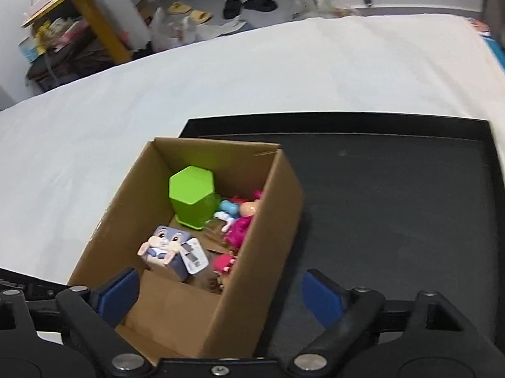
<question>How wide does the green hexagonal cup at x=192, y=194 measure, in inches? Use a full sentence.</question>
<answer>To grasp the green hexagonal cup at x=192, y=194, the gripper must open about 1.9 in.</answer>
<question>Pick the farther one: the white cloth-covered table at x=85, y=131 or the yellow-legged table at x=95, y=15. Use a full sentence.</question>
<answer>Between the yellow-legged table at x=95, y=15 and the white cloth-covered table at x=85, y=131, the one that lies farther from the camera is the yellow-legged table.</answer>
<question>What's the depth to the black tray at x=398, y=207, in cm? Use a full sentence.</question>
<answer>The black tray at x=398, y=207 has a depth from the camera of 28.7 cm.</answer>
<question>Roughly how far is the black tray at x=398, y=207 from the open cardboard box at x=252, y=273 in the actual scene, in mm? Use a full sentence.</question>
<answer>Between the black tray at x=398, y=207 and the open cardboard box at x=252, y=273, the distance is 178 mm.</answer>
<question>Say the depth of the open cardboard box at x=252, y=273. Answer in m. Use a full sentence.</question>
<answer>In this image, the depth of the open cardboard box at x=252, y=273 is roughly 0.225 m.</answer>
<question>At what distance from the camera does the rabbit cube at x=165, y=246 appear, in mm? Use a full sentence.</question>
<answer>The distance from the camera to the rabbit cube at x=165, y=246 is 301 mm.</answer>
